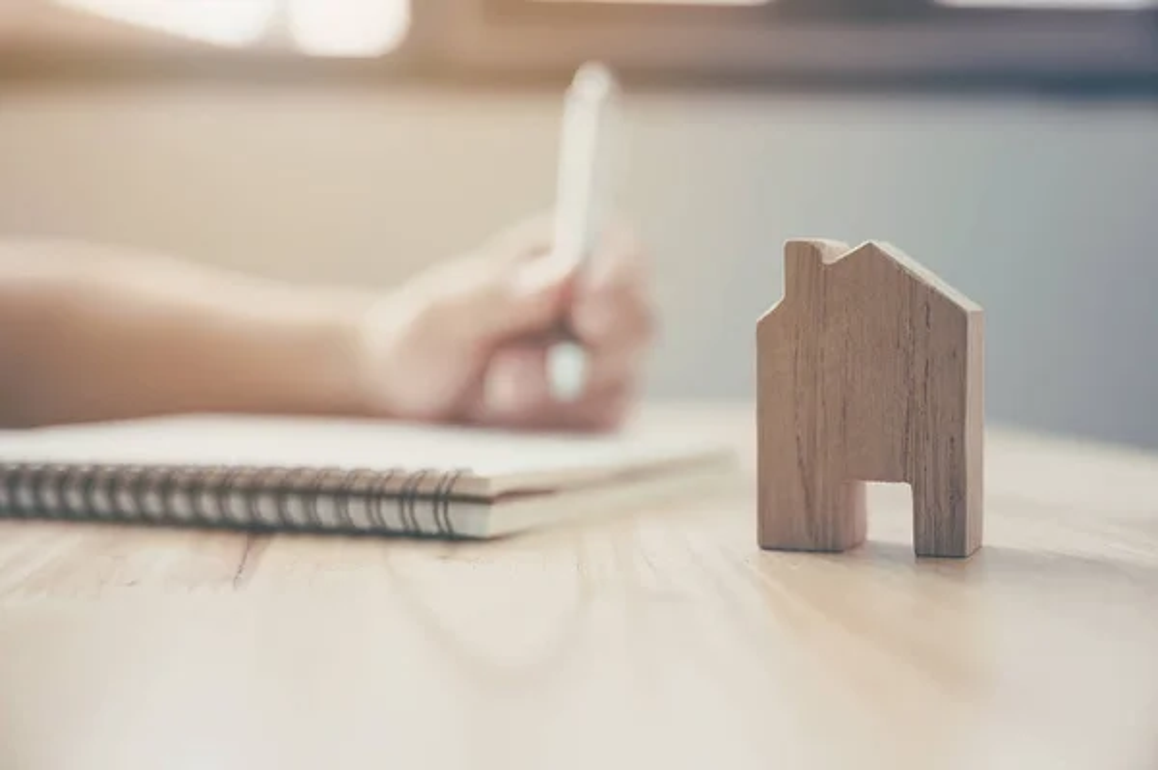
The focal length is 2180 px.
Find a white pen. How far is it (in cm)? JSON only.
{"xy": [581, 201], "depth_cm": 78.0}
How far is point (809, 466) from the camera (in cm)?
54.7
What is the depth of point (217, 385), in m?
0.911
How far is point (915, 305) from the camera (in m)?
0.538
